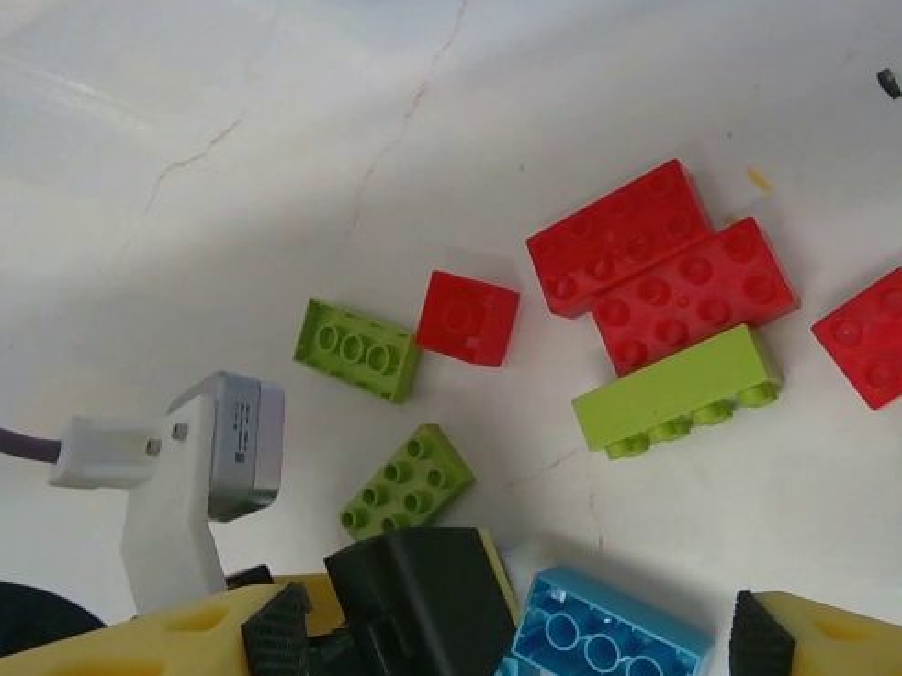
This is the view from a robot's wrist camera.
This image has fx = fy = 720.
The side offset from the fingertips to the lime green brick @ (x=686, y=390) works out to five centimetres to the right.
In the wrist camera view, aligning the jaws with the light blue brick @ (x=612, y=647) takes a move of three centimetres to the right and thirteen centimetres down.
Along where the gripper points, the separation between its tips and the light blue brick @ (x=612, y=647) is eleven centimetres.
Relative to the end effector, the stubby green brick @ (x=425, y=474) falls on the left.
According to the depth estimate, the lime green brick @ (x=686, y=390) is twenty-three centimetres from the camera.
